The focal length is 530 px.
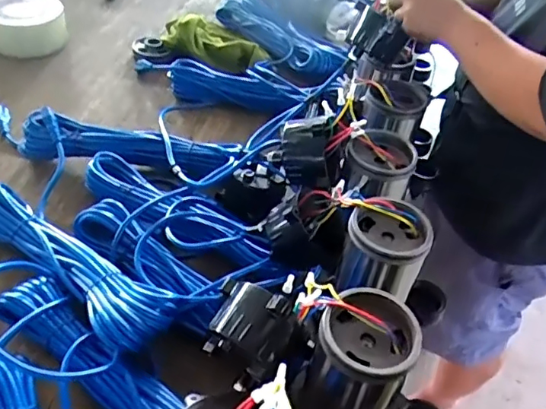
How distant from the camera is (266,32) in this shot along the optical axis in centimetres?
125.5

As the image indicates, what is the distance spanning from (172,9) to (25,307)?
0.97 meters

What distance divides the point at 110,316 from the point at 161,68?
60.7 centimetres

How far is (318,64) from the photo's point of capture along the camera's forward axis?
3.654 ft

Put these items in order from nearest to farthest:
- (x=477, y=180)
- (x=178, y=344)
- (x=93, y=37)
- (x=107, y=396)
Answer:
(x=107, y=396), (x=178, y=344), (x=477, y=180), (x=93, y=37)

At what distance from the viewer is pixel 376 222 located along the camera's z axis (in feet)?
1.99

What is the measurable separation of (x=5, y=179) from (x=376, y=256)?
614 mm

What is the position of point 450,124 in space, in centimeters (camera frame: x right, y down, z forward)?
(31.1, -14.1, 91.9)

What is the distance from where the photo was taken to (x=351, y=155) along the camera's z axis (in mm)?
665

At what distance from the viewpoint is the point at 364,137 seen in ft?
2.26

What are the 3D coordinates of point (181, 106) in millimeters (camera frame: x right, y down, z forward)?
(-177, -192, 1039)

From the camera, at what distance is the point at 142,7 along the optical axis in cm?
137.1

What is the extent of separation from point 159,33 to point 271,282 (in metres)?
0.78

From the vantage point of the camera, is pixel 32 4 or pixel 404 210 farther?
pixel 32 4

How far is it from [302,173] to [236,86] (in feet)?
1.33

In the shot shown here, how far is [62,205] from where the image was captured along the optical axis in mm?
797

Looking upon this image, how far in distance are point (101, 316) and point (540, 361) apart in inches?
60.44

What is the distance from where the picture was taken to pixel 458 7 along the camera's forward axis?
762 mm

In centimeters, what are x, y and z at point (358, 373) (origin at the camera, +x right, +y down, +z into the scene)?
(7.2, 14.2, 45.4)

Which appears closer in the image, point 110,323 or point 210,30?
point 110,323

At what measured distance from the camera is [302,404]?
591mm

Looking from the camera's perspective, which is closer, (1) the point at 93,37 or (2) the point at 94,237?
(2) the point at 94,237

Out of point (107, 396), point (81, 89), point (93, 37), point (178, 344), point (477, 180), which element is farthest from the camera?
point (93, 37)
